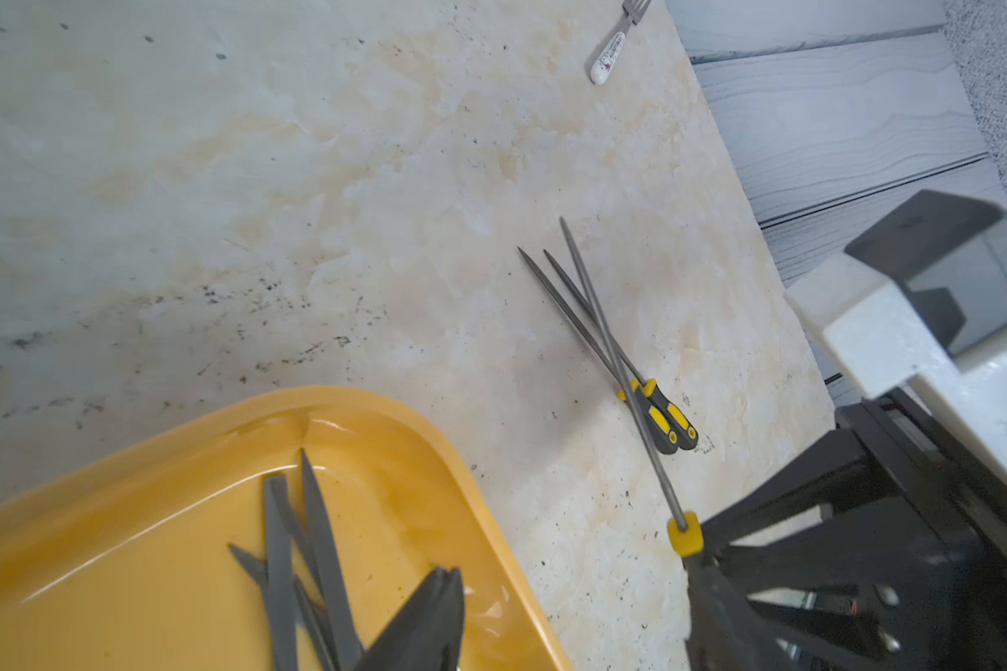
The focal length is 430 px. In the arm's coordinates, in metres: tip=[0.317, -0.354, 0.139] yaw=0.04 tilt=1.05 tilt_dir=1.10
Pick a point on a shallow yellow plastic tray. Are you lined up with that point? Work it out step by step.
Shallow yellow plastic tray: at (94, 592)
Going straight down, the gripper lands at: (370, 545)
Offset right in the picture: about -0.080 m
Offset up in the picture: about -0.010 m
Picture right, in the arm's axes = (cos(yaw), sin(yaw)) = (cos(0.04), sin(0.04)) = (0.999, 0.040)
Picture up, in the arm's axes = (-sin(yaw), cos(yaw)) = (-0.040, 0.999)
Move = offset right * picture right + offset up * picture up = -0.080 * (0.999, 0.040) + (-0.010) * (-0.040, 0.999) = (-0.080, -0.013) m
New position = tip + move = (0.317, -0.354) + (-0.080, -0.013) = (0.237, -0.367) m
Distance to move = sqrt((-0.080)^2 + (-0.013)^2) = 0.081 m
Lined up (within 0.02 m)? 0.081 >= 0.02, so no
